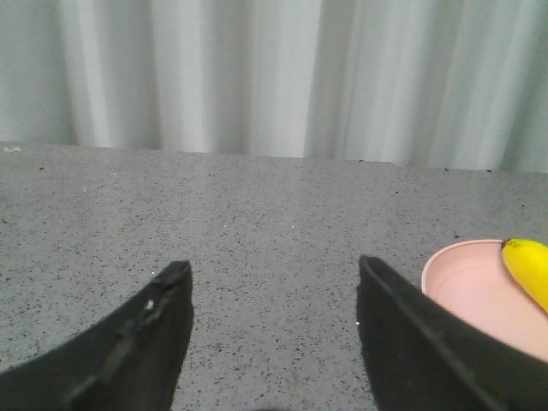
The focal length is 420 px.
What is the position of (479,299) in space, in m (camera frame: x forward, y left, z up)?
(0.377, -0.181, -0.098)

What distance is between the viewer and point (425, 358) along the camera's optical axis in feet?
0.237

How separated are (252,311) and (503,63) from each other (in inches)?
19.29

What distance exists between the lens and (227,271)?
15.54 inches

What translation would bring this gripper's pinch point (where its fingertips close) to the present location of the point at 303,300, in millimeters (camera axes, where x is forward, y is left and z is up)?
(250, -25, -64)

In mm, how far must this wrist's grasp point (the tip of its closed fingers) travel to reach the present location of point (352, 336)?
239

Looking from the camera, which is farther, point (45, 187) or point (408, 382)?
point (45, 187)

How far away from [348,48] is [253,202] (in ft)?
0.835

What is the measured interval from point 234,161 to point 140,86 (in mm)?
173

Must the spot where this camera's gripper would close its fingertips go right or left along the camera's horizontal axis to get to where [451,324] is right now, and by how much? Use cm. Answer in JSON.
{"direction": "right", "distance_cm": 3.3}

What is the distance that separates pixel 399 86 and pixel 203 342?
45.6cm

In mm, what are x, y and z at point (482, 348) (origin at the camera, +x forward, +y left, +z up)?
(70, -34, -26)

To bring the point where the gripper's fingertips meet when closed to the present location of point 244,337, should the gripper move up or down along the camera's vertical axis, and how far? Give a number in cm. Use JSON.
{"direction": "down", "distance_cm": 8.1}

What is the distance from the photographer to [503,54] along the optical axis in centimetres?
58.1

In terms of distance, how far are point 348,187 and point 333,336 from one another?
0.908ft

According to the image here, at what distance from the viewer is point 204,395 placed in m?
0.278

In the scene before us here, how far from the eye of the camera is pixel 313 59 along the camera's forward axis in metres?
0.595

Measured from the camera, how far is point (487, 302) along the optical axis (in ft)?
1.226

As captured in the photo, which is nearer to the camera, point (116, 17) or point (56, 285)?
point (56, 285)

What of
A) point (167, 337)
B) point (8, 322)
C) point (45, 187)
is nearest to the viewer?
point (167, 337)

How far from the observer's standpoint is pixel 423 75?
0.600 m

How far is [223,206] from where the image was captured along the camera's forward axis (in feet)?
1.661

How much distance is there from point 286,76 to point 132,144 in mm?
260

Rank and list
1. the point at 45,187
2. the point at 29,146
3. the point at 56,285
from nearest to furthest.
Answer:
the point at 56,285, the point at 45,187, the point at 29,146

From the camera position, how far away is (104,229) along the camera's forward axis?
44.6cm

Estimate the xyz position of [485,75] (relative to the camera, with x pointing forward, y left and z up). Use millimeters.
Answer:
(596, -294, 157)

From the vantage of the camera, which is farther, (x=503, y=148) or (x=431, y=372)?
(x=503, y=148)
